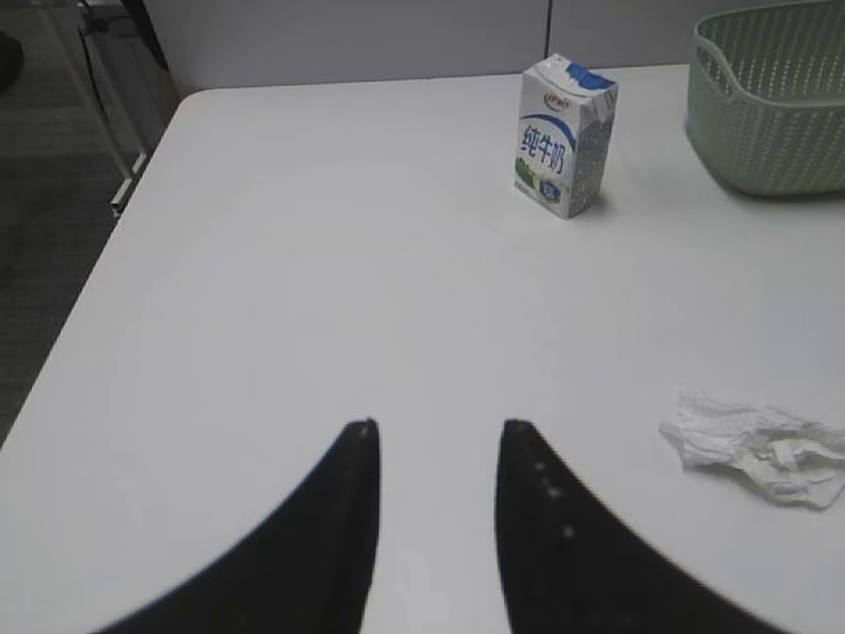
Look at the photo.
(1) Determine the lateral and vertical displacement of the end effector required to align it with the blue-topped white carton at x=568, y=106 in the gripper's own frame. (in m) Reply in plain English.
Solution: To center the blue-topped white carton at x=568, y=106 on the tool axis, the gripper moves 0.095 meters to the right and 0.039 meters up.
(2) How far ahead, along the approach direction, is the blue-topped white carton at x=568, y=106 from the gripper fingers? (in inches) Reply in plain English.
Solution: Ignoring sideways offset, the blue-topped white carton at x=568, y=106 is ahead of the fingertips along the approach axis by 14.7 inches.
